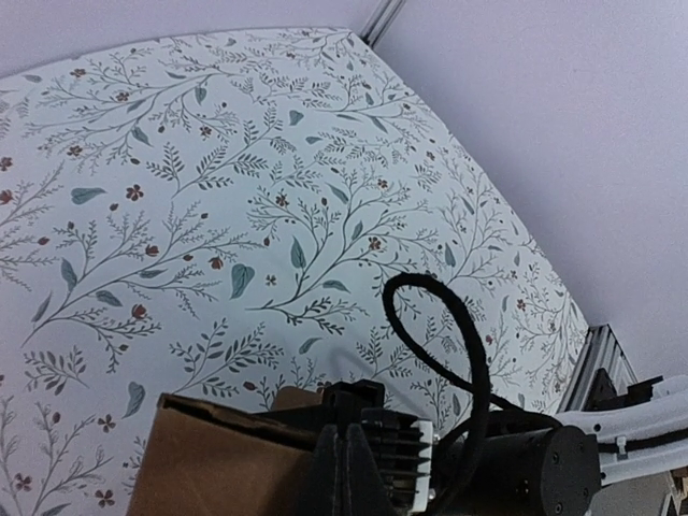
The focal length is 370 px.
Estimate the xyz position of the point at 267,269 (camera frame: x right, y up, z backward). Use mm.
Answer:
(-64, -14, -316)

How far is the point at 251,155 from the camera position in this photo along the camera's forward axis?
367mm

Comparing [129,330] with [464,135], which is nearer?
[129,330]

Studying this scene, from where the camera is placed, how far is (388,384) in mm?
315

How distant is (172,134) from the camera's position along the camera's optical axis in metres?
0.334

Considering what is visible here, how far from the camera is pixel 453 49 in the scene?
574 millimetres

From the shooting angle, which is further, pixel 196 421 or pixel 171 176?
pixel 171 176

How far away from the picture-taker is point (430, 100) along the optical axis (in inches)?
25.69

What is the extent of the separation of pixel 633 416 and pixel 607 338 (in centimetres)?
49.2

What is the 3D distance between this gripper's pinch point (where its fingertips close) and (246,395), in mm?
188

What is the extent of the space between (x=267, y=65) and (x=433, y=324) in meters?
0.395

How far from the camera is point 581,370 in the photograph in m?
0.471

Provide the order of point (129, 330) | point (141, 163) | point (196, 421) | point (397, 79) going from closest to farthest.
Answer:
point (196, 421) < point (129, 330) < point (141, 163) < point (397, 79)

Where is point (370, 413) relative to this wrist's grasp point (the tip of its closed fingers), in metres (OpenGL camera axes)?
(0.010, -0.001, -0.021)

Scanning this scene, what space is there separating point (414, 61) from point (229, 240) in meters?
0.545

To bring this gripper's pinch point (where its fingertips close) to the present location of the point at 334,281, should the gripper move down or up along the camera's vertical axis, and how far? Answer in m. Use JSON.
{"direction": "up", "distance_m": 0.026}

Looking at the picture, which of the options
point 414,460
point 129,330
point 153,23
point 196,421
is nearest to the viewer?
point 196,421

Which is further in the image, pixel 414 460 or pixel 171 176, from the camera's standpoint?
pixel 171 176

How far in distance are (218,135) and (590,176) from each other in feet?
1.817

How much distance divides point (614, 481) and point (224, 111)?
0.488 m

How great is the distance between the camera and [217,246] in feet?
0.998

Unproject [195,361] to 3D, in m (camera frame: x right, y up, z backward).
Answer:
(-0.109, -0.081, -0.252)

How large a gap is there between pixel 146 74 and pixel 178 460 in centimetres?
42.2

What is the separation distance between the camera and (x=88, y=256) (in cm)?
24.6

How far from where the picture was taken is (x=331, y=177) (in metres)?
0.402

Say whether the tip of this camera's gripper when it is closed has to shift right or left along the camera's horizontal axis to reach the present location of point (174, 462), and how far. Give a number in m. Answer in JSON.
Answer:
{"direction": "left", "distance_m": 0.044}

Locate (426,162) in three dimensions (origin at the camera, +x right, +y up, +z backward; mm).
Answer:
(122, 128, -501)
